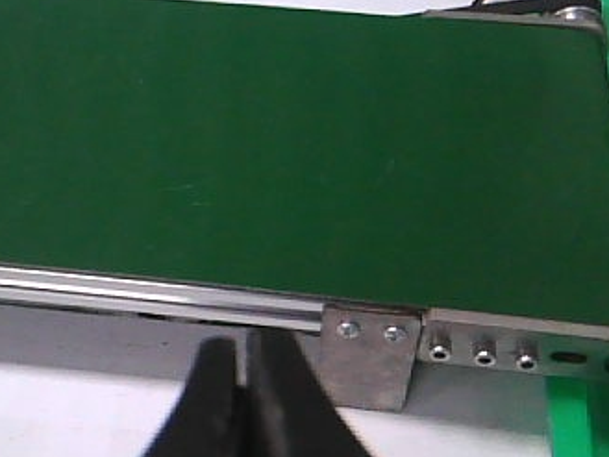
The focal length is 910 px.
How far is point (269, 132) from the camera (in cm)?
35.4
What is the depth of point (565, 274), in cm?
31.0
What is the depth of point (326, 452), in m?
0.083
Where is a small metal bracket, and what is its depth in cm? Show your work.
Pixel: (367, 343)
Opposite edges: (321, 354), (413, 361)
Span in the image = √((413 - 321)² + (361 - 354)²) = 92 px
Actual span ≈ 3.2 cm
Distance = focal length × actual span / span in the image = 910 × 3.2 / 92 = 31.7 cm
